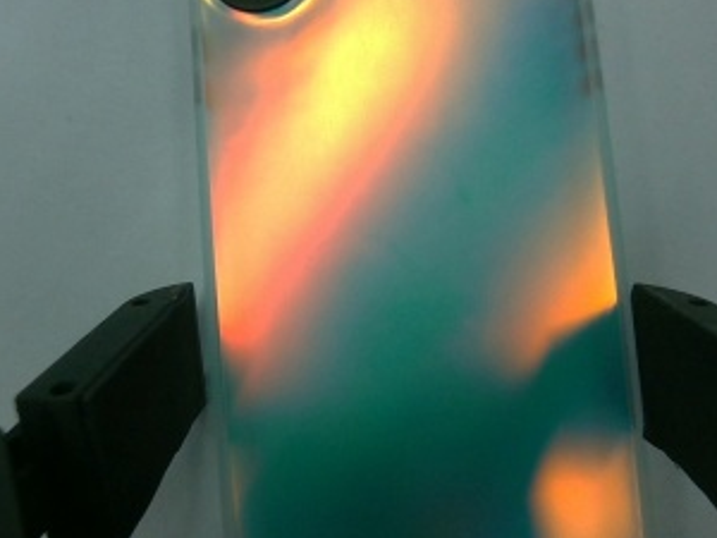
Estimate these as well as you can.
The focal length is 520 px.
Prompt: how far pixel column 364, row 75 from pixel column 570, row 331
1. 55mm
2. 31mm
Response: 1.

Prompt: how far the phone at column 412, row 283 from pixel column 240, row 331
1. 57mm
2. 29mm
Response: 2.

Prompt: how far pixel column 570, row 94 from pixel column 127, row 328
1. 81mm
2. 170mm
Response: 1.

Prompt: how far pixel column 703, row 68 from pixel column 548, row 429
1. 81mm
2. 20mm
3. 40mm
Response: 1.

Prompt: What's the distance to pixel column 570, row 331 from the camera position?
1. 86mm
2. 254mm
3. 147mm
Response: 1.

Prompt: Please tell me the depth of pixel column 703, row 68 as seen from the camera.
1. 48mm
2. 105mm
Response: 2.

